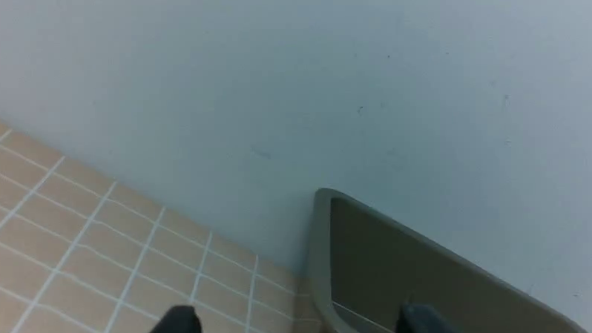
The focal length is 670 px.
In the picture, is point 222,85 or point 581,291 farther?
point 581,291

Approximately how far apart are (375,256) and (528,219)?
14.4 centimetres

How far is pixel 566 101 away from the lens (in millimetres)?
567

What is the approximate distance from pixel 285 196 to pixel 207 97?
0.113 m

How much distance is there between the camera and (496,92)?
22.27 inches

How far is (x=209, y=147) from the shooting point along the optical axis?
0.587 metres

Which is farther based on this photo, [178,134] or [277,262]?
[277,262]

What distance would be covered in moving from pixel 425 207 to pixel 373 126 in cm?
9.2

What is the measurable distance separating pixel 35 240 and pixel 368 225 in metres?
0.277

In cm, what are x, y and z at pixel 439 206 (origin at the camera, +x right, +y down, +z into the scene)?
(13.0, 3.6, 60.7)

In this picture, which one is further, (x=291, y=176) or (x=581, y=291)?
(x=581, y=291)

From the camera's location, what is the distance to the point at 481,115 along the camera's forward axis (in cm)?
57.3

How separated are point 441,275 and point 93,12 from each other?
378mm

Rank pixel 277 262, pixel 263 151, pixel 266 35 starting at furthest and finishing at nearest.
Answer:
pixel 277 262 > pixel 263 151 > pixel 266 35

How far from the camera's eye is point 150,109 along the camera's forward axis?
57.5cm

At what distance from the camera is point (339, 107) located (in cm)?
57.3

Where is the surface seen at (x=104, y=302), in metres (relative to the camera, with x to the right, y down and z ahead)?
(-0.129, 0.092, 0.448)

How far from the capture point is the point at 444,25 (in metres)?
0.545

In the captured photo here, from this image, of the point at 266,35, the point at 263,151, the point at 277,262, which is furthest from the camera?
the point at 277,262

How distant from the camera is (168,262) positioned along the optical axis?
20.87 inches

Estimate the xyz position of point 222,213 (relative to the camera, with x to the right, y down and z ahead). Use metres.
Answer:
(-0.068, 0.043, 0.611)

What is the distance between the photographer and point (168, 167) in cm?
59.4

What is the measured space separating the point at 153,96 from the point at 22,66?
11.0cm
